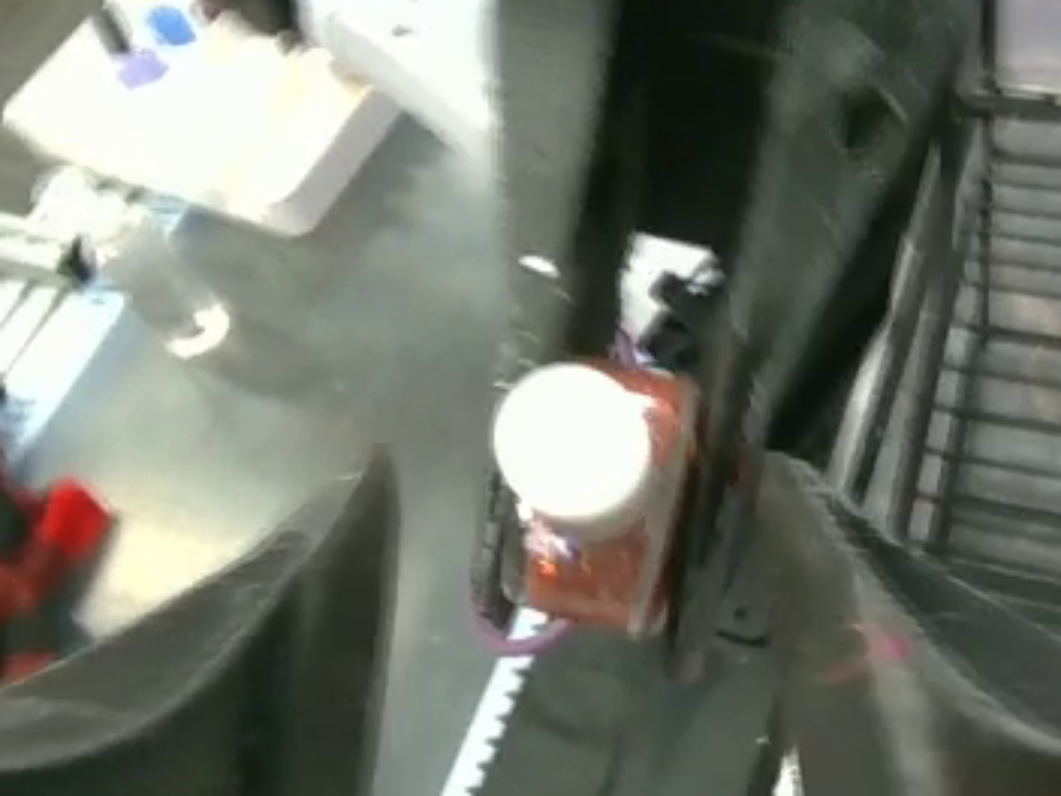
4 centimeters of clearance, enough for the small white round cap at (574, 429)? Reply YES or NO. YES
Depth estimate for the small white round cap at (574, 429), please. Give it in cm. Its depth is about 14.3 centimeters.
